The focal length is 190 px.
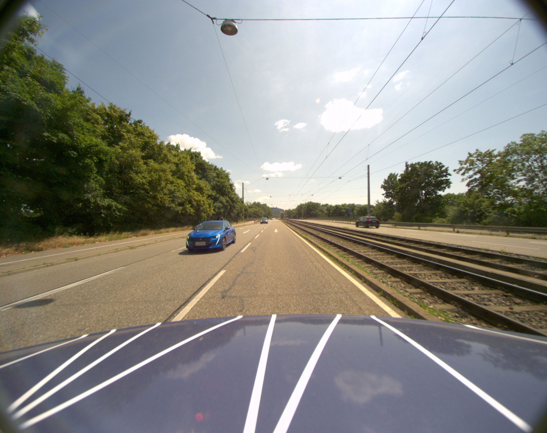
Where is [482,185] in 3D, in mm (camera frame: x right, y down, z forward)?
(26411, -4240, 24419)

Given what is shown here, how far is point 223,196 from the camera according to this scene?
37558 mm

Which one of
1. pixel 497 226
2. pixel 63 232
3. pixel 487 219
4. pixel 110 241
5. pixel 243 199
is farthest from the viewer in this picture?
pixel 243 199

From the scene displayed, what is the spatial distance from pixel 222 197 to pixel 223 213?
10.2 ft

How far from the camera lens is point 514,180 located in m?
19.6

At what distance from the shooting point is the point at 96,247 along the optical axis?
1144 centimetres

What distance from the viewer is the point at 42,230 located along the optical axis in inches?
428

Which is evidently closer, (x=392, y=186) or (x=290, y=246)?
(x=290, y=246)

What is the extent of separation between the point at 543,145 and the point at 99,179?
37584mm

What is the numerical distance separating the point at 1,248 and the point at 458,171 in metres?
43.1

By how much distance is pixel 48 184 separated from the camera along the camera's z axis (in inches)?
390

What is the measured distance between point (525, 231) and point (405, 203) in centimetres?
1786

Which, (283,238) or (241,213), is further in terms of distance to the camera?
(241,213)

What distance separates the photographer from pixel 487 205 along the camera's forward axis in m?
21.2

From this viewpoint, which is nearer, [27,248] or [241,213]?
[27,248]

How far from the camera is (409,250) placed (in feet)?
28.6

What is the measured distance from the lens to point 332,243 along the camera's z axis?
38.3 ft

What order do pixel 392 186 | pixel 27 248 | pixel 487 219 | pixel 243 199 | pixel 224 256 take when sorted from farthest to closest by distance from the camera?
pixel 243 199, pixel 392 186, pixel 487 219, pixel 27 248, pixel 224 256

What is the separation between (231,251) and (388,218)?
35.0 m

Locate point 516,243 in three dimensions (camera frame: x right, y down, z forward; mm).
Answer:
(14751, 1519, 11734)

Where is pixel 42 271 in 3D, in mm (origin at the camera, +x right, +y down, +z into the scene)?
(-8221, 1846, 6789)

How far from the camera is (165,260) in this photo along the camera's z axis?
8029 mm

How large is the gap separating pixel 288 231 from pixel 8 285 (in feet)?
61.6
